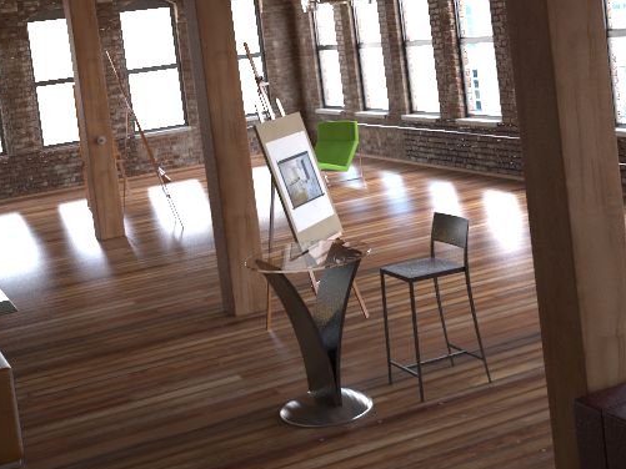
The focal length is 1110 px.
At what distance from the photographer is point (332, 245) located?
6.57 m

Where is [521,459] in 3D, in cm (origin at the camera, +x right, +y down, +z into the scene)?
(102, 109, 559)

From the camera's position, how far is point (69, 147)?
17.3 meters

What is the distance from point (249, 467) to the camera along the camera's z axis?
5.92m

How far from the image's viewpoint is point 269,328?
27.5ft

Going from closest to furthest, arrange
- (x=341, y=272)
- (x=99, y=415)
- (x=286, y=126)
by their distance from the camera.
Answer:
1. (x=341, y=272)
2. (x=99, y=415)
3. (x=286, y=126)

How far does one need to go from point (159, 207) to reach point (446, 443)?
9.23m

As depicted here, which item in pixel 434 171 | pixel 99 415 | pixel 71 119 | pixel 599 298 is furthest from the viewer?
pixel 71 119

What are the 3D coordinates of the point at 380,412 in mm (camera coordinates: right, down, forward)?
(382, 994, 6439)

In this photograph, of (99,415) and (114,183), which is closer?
(99,415)

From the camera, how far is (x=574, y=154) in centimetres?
455

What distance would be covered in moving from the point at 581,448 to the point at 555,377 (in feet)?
1.22

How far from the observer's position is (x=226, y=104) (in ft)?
28.0

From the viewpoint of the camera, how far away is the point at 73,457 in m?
6.37

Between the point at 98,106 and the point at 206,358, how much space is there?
550 cm

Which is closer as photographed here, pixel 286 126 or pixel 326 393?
pixel 326 393

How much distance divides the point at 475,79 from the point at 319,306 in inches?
319

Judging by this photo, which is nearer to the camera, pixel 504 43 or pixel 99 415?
pixel 99 415

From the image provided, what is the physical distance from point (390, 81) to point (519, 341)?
8941 millimetres

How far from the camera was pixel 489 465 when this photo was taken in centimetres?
556

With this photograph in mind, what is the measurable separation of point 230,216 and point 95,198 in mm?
4413

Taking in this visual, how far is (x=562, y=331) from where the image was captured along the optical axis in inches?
189

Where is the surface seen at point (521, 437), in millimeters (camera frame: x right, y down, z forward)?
(1071, 1029, 5849)
